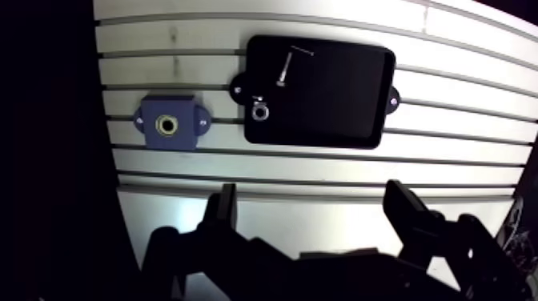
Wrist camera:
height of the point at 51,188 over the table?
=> About 15.6 centimetres
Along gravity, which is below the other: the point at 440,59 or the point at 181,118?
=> The point at 440,59
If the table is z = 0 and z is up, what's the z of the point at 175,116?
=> About 2.4 centimetres
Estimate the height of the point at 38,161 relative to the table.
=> About 16.1 centimetres
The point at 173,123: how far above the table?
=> About 2.6 centimetres
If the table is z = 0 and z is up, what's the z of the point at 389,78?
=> About 1.6 centimetres
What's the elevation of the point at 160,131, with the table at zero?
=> About 2.5 centimetres
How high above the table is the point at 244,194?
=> About 0.0 centimetres
